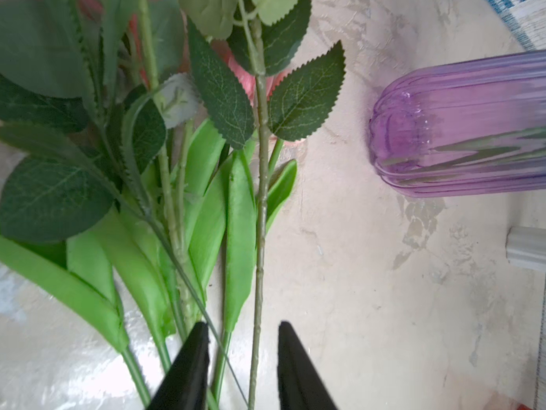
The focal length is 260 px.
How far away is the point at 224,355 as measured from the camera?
0.169 m

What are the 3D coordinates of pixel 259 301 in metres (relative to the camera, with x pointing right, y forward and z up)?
(-0.009, 0.164, -0.054)

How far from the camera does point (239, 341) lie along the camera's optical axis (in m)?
0.184

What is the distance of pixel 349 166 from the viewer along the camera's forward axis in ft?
0.775

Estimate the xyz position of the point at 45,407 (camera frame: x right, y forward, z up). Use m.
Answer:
(-0.110, 0.122, -0.091)

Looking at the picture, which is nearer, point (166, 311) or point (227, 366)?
point (166, 311)

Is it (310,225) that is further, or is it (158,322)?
(310,225)

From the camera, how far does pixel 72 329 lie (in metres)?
0.126

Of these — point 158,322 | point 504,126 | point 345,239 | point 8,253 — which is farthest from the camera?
point 345,239

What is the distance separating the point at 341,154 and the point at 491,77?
0.336 ft

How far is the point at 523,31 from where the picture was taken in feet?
1.538

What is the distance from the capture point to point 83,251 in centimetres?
11.3

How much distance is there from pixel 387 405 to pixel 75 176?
34.2 centimetres

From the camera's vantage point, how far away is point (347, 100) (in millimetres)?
229

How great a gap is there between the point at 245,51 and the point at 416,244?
0.277 m

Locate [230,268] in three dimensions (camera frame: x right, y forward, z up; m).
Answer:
(-0.026, 0.159, -0.035)

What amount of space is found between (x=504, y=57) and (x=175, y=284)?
242 mm

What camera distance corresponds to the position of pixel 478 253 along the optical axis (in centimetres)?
40.3

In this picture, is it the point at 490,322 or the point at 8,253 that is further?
the point at 490,322

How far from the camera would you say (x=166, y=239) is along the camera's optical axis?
0.118 m

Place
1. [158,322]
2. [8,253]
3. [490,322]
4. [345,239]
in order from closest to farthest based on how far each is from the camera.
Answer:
1. [8,253]
2. [158,322]
3. [345,239]
4. [490,322]

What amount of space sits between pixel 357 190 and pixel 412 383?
0.729 feet
